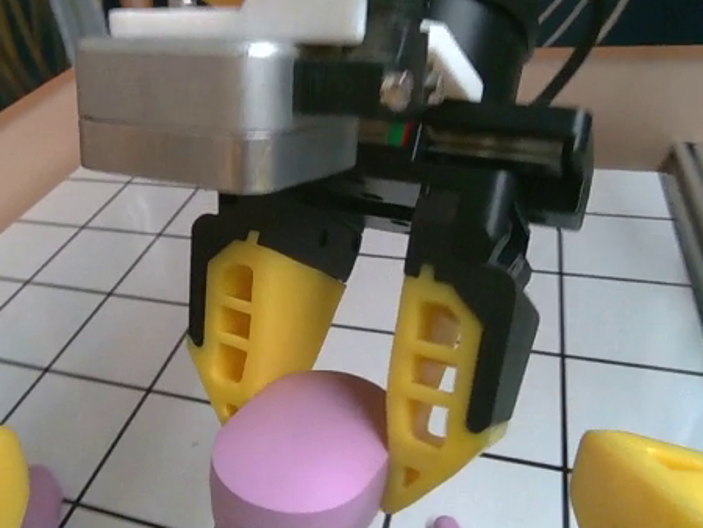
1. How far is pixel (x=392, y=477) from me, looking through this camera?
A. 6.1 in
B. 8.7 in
A
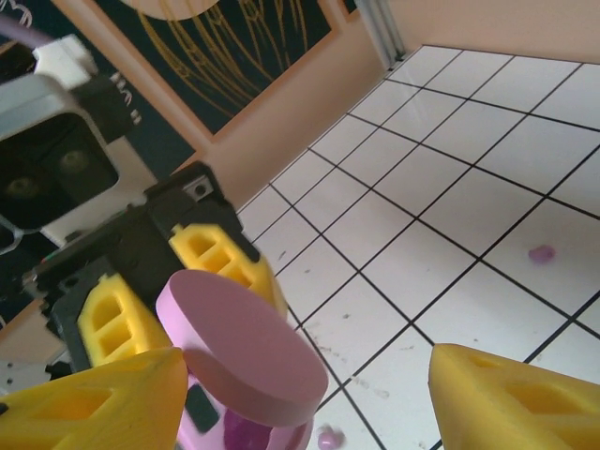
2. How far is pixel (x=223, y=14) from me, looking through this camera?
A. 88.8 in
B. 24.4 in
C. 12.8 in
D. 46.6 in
B
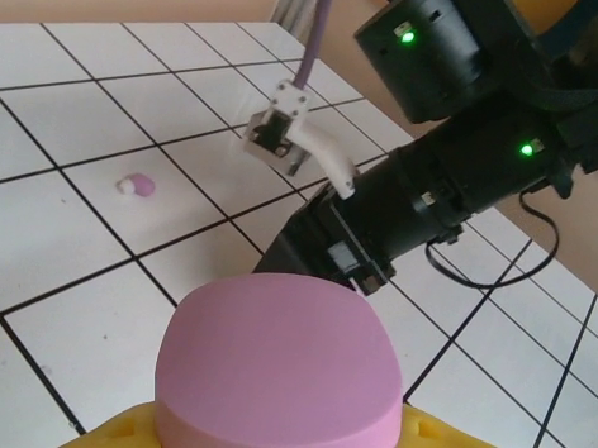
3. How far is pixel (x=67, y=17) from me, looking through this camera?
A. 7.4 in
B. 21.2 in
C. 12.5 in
B
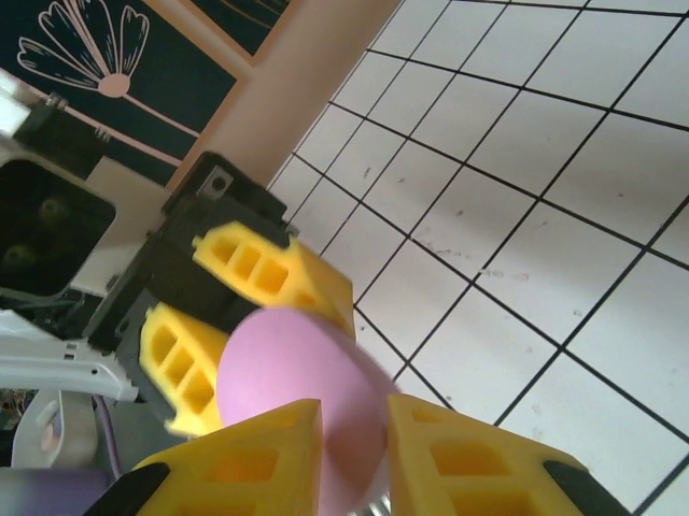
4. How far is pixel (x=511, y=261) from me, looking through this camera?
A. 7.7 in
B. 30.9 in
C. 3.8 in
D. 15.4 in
D
